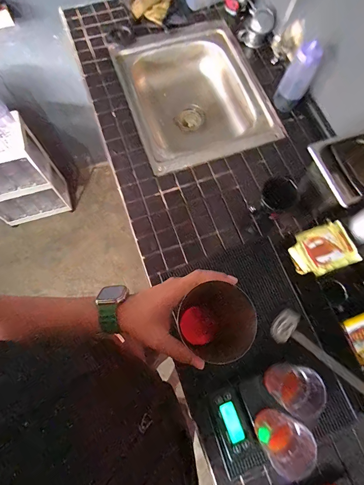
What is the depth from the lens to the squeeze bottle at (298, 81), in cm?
74.6
